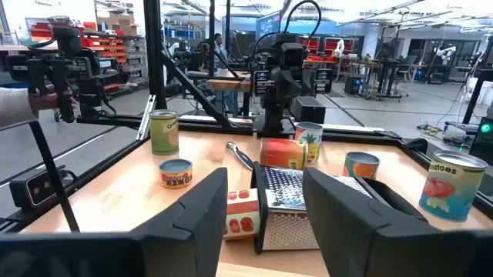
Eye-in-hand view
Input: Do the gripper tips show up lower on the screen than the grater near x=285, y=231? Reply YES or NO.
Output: NO.
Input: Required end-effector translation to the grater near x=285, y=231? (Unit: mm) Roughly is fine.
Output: 38mm to the right, 163mm down and 153mm forward in the gripper frame.
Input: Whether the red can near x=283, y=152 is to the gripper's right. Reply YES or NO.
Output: YES
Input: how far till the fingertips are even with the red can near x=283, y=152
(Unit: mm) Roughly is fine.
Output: Close to 387mm.
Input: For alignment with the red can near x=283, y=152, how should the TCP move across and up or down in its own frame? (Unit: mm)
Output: The sideways and vertical offset from the gripper's axis to the red can near x=283, y=152 is 66mm to the right and 160mm down.
